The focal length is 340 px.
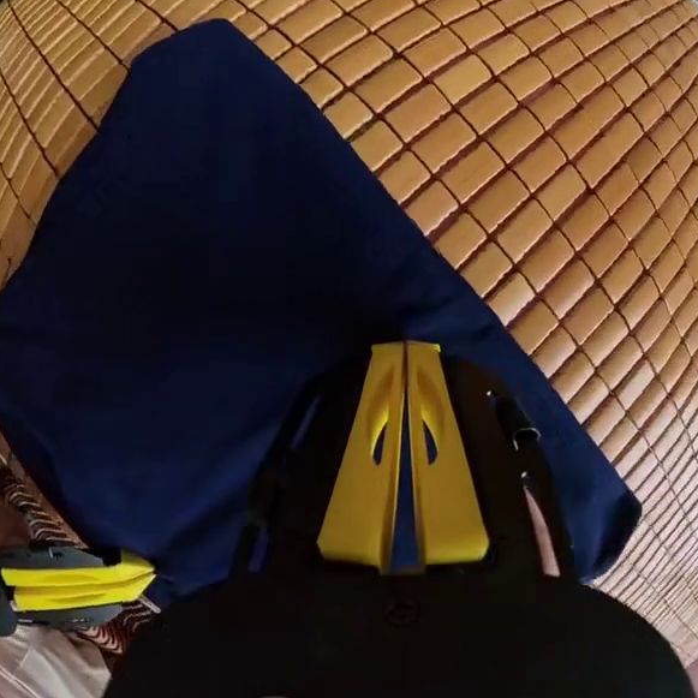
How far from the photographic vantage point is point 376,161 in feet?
0.556

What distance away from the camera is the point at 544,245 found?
6.92 inches

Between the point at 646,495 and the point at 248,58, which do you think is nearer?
the point at 248,58

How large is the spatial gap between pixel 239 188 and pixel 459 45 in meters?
0.161

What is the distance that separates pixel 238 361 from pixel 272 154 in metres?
0.112

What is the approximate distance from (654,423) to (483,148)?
0.246 metres

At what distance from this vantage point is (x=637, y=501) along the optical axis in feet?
0.643

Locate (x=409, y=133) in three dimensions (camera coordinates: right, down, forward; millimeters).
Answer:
(30, -121, 166)

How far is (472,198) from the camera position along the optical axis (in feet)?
0.566

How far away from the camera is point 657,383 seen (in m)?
0.187

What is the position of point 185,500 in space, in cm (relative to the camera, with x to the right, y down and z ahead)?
(-11.0, 9.7, 19.8)

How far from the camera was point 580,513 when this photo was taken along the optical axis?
0.196m

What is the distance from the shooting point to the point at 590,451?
19.0 centimetres

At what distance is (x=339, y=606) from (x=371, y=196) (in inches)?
6.76

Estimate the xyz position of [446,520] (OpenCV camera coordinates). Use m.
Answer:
(0.019, 0.035, 0.061)

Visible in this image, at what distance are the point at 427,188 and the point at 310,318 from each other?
0.097 meters

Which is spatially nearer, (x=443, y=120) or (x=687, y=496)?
(x=443, y=120)

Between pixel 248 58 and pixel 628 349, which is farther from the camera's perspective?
pixel 628 349

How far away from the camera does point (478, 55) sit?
0.499ft

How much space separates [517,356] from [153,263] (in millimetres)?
215

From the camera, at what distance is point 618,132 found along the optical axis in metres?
0.156
